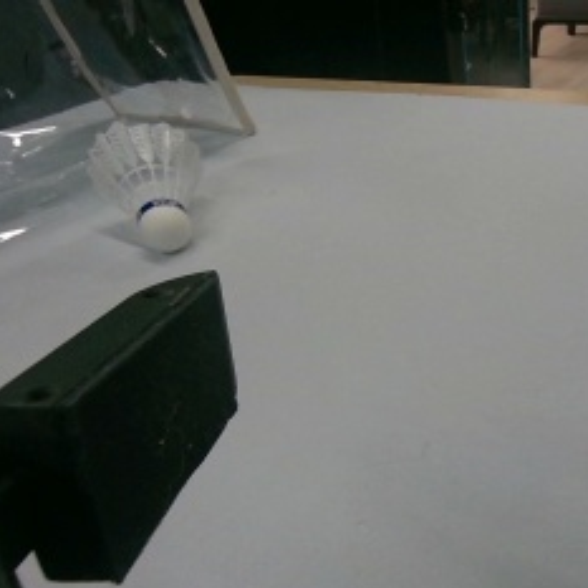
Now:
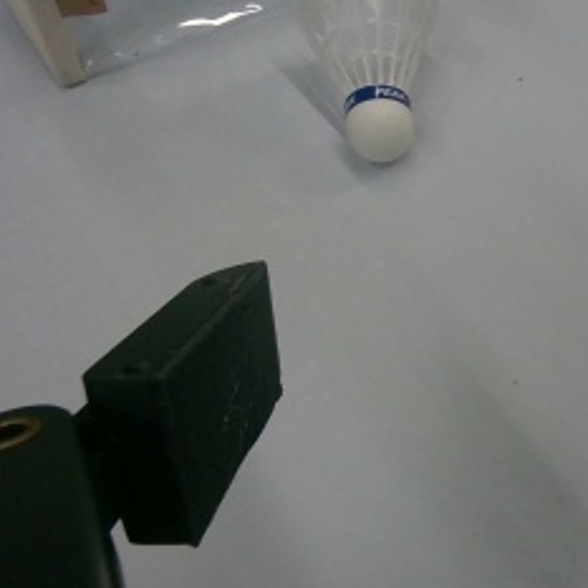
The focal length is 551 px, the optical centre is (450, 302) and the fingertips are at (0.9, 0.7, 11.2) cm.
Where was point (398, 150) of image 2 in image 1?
[182, 238]
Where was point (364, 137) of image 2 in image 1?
[151, 232]
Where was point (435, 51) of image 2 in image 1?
[208, 194]
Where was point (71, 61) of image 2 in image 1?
out of view
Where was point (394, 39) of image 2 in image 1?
[164, 172]
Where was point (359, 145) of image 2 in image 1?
[150, 240]
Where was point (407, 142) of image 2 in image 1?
[188, 233]
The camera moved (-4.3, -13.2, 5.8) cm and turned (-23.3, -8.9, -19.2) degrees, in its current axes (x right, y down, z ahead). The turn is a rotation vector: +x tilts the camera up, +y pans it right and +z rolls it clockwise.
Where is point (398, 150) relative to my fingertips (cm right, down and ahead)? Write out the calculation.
In image 1: (182, 238)
Lens distortion: small
Corrected for the turn = (182, 238) rotated by (23.3, 8.9, 19.2) degrees = (323, -85)
Disparity in y = -85 − 150 = -235 px
Pixels from centre = -85 − 302 = -387 px
Depth = (focal length × move down − pixels from centre × move ahead) ÷ disparity = (551 × (-13.2) − (-387) × 5.8) ÷ (-235) = (-7273.2 − (-2244.6)) ÷ (-235) = -5028.6 ÷ (-235) = 21.4 cm
Right of the camera = (x − centre x) × depth ÷ focal length = (398 − 450) × 21.4 ÷ 551 = -2.0 cm
Down from the camera = (y − centre y) × depth ÷ focal length = (150 − 302) × 21.4 ÷ 551 = -5.9 cm
Offset = (right, down, depth) − fingertips = (-2.0, -5.9, 21.4) − (0.9, 0.7, 11.2) = (-2.9, -6.6, 10.2) cm
Between the fingers? no
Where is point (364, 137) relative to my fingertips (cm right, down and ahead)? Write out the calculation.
In image 1: (151, 232)
Lens distortion: small
Corrected for the turn = (151, 232) rotated by (23.3, 8.9, 19.2) degrees = (293, -103)
Disparity in y = -103 − 137 = -240 px
Pixels from centre = -103 − 302 = -405 px
Depth = (focal length × move down − pixels from centre × move ahead) ÷ disparity = (551 × (-13.2) − (-405) × 5.8) ÷ (-240) = (-7273.2 − (-2349)) ÷ (-240) = -4924.2 ÷ (-240) = 20.5 cm
Right of the camera = (x − centre x) × depth ÷ focal length = (364 − 450) × 20.5 ÷ 551 = -3.2 cm
Down from the camera = (y − centre y) × depth ÷ focal length = (137 − 302) × 20.5 ÷ 551 = -6.1 cm
Offset = (right, down, depth) − fingertips = (-3.2, -6.1, 20.5) − (0.9, 0.7, 11.2) = (-4.1, -6.8, 9.3) cm
Between the fingers? no
